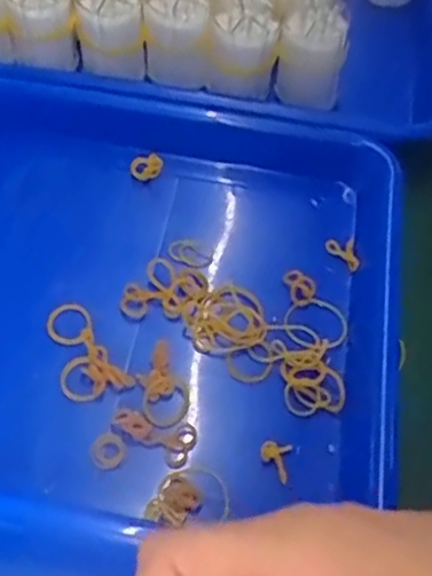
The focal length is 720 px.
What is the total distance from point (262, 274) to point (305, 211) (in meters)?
0.05

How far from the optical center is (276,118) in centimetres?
41.9

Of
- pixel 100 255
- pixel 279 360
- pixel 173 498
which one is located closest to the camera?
pixel 173 498

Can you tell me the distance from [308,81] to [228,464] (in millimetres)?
230

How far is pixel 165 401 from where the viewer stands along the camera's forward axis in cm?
33.8

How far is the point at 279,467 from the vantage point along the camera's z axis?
0.32m

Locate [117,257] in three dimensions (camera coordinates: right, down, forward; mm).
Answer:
(-53, -17, 385)

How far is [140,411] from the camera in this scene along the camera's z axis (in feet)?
1.09

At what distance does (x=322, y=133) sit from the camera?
1.363 ft

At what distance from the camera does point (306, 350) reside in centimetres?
35.4

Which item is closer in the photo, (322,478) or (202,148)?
(322,478)

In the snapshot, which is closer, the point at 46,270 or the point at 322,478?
the point at 322,478

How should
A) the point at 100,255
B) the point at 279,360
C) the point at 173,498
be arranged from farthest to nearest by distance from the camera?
the point at 100,255 > the point at 279,360 > the point at 173,498

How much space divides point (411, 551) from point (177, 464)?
0.14 m

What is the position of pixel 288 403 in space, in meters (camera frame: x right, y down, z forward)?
(0.034, 0.054, 0.344)

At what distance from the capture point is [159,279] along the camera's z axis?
37.0 centimetres

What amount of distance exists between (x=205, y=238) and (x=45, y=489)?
153 millimetres

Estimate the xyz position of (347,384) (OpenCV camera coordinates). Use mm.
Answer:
(62, 46, 350)

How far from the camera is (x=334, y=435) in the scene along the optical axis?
1.106 feet

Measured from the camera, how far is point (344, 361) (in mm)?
356

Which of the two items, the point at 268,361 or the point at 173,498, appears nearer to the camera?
the point at 173,498

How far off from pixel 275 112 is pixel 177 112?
0.190 ft

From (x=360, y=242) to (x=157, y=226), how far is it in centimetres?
11.1
